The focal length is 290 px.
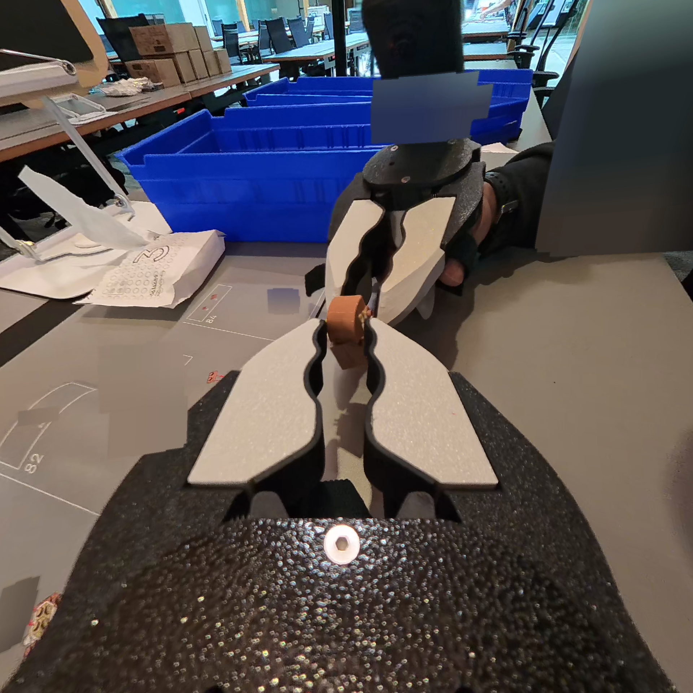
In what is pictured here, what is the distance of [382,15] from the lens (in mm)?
140

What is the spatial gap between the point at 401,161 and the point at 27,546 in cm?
30.4

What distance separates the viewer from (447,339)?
24.8 cm

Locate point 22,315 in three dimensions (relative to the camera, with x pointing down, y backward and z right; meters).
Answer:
(-0.032, -0.300, -0.335)

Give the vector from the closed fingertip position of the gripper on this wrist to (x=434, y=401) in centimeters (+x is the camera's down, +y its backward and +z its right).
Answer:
(2.6, 6.0, 2.6)

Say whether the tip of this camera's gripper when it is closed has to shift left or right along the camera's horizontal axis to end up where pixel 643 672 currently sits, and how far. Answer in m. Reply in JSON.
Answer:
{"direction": "right", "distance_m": 0.041}

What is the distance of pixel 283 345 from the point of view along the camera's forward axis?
4.20 inches

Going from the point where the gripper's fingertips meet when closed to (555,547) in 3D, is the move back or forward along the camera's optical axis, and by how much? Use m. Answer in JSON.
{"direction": "back", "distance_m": 0.091}

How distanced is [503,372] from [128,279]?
36.1 cm

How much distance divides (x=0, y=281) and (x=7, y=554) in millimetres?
348

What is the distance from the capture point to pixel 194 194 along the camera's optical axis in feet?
1.072

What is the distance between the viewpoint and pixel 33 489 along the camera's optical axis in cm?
15.4

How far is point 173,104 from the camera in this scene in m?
1.652

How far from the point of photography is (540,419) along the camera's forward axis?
0.196 m

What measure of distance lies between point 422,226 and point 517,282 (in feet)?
0.581

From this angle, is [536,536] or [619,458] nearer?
[536,536]

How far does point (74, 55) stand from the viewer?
0.350 m

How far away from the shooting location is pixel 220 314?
280 mm

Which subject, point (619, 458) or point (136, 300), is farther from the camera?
point (136, 300)

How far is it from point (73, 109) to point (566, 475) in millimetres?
2202

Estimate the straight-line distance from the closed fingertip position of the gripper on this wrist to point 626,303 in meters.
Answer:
0.283

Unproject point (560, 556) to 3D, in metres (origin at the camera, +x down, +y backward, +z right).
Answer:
(0.037, -0.051, 0.038)

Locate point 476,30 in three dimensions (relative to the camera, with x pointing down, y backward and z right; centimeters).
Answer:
(-359.7, -331.3, 147.9)

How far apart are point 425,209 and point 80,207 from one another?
1.177ft

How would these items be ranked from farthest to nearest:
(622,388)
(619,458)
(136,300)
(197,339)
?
1. (136,300)
2. (197,339)
3. (622,388)
4. (619,458)

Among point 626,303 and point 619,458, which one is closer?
point 619,458

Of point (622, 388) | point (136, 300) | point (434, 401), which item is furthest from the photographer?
point (136, 300)
